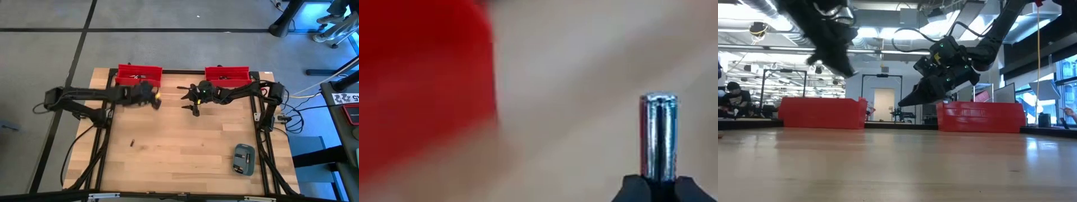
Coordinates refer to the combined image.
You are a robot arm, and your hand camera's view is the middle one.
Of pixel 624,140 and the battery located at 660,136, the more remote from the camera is pixel 624,140.
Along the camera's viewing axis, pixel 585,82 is 29.8 cm out.
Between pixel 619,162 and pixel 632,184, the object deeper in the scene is pixel 619,162.
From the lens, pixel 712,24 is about 32.1 cm away.
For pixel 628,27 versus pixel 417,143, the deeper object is pixel 628,27.
